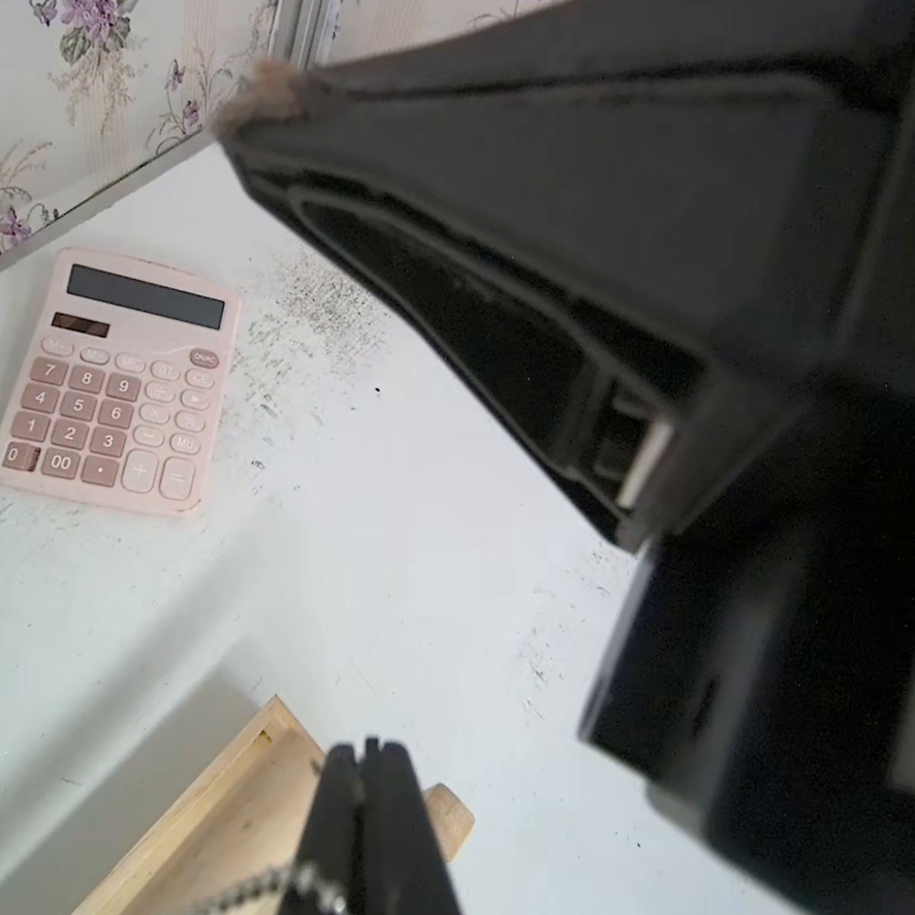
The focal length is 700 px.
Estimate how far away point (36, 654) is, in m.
0.355
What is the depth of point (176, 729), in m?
0.356
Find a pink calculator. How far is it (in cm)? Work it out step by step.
Location: (111, 414)
Opposite edges: (92, 502), (140, 260)
Apparent size = √((140 - 92)² + (502 - 260)²) = 247 px
Real size ≈ 14.6 cm
Distance from the camera = focal length · real size / apparent size = 700 · 14.6 / 247 = 41.4 cm
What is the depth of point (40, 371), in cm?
41.3
